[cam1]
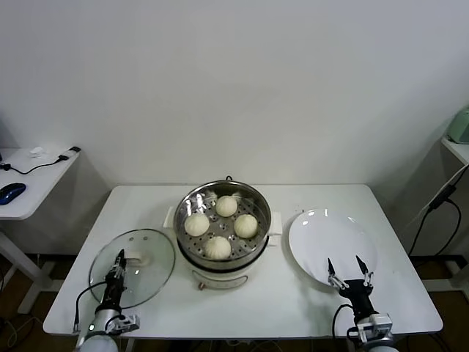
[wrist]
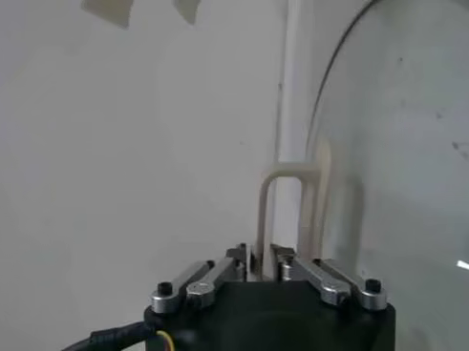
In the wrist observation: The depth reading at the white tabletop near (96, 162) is 59.5 cm.
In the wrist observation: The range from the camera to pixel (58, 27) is 54.2 cm.
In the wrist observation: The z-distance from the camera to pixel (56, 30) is 54.3 cm.
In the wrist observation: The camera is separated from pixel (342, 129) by 24.1 cm.
